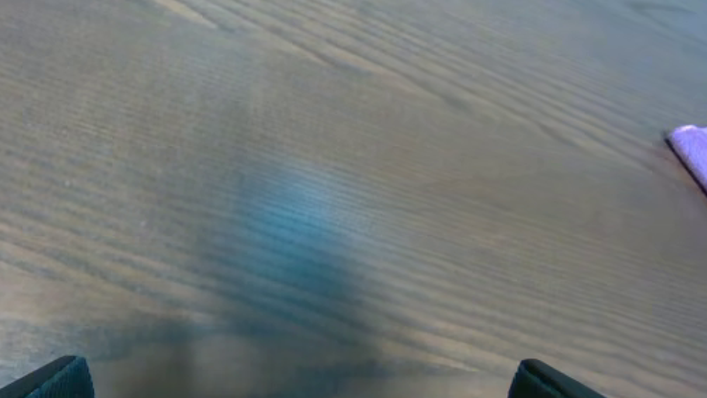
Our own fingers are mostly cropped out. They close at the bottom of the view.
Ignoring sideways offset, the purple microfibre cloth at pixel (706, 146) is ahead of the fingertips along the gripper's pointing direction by 28 centimeters.
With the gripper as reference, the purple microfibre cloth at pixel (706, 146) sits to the right.
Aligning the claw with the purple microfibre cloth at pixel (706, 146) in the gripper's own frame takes 32 centimeters to the right and 3 centimeters down.
